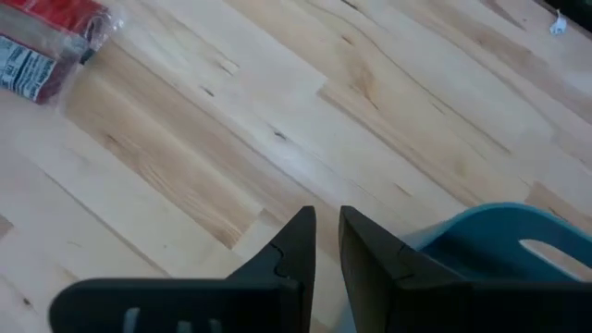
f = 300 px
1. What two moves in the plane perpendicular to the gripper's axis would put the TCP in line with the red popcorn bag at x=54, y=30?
It's 23 cm left and 8 cm up in the gripper's frame.
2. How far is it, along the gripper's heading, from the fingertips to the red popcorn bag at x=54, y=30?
Around 20 cm to go.
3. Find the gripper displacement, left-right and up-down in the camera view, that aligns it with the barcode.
I'd say 24 cm left and 5 cm up.
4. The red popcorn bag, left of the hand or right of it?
Confirmed: left.
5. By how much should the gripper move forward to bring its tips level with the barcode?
It's 17 cm.
